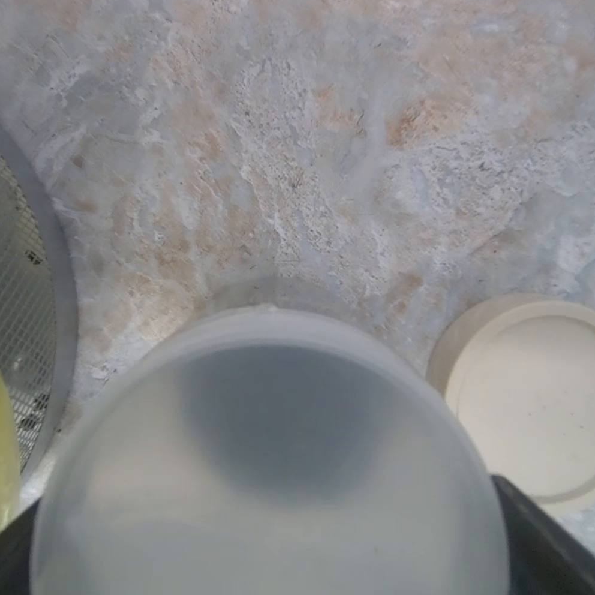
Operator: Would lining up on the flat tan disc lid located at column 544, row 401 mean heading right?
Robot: Yes.
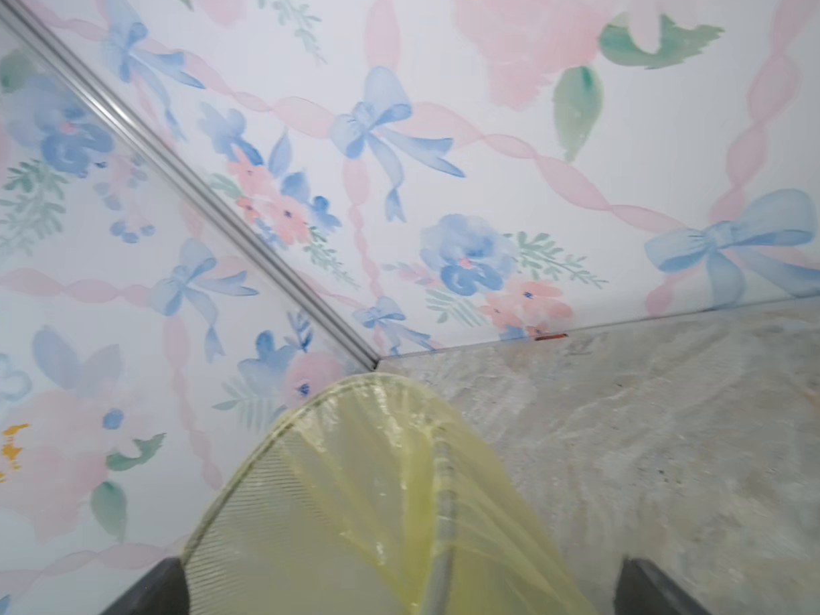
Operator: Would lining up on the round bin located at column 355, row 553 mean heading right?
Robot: No.
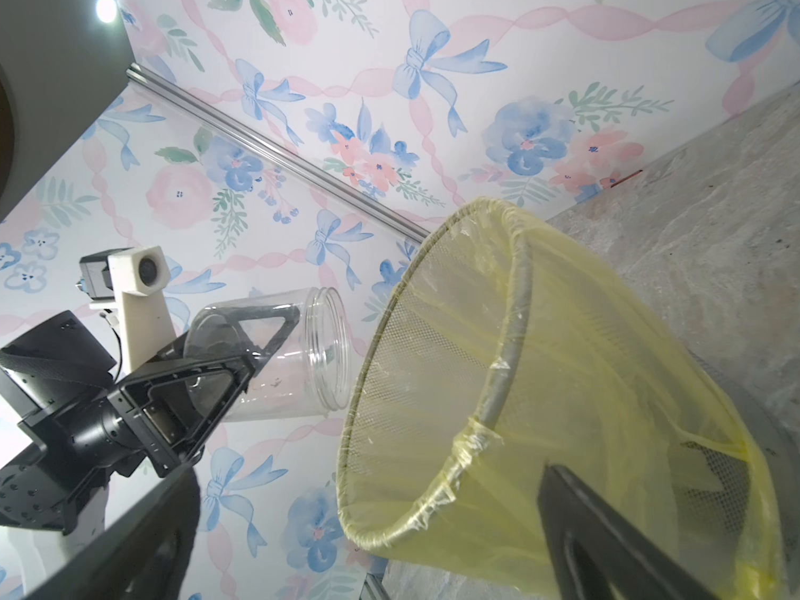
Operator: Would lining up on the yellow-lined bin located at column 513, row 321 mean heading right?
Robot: Yes.
